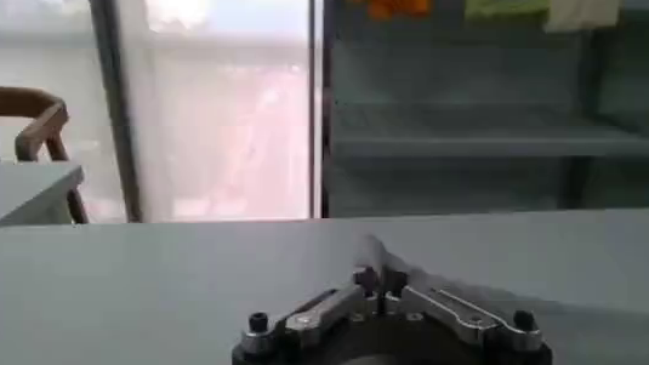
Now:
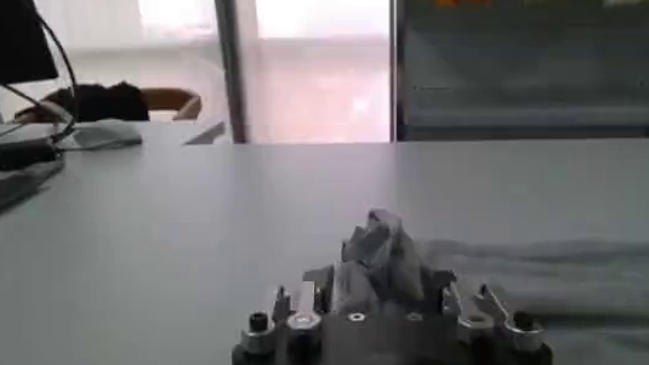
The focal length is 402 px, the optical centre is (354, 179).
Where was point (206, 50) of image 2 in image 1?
[77, 39]
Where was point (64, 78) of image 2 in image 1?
out of view
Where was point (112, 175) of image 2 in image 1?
out of view
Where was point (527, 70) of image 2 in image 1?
[455, 89]
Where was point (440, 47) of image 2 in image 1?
[366, 59]
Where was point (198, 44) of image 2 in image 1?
[66, 31]
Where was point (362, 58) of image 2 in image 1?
[276, 63]
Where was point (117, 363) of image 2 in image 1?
out of view
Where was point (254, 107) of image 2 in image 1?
[142, 113]
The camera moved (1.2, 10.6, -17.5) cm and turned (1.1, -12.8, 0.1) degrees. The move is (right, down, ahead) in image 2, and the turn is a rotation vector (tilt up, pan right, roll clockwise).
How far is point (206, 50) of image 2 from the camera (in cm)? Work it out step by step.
Same point in image 1: (77, 39)
Lens distortion: small
Corrected for the turn = (77, 39) rotated by (-1.1, 12.8, -0.1) degrees = (194, 63)
Parallax in y = 63 - 50 = 13 px
Pixels from centre = 63 - 179 = -116 px
Depth = (focal length × move down - pixels from centre × move ahead) / parallax = (402 × 10.6 - (-116) × (-17.5)) / 13 = (4261.2 - 2030) / 13 = 2231.2 / 13 = 171.6 cm
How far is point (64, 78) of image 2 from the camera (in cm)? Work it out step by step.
Same point in image 1: out of view, so can't triangulate
Depth ≈ 179.4 cm
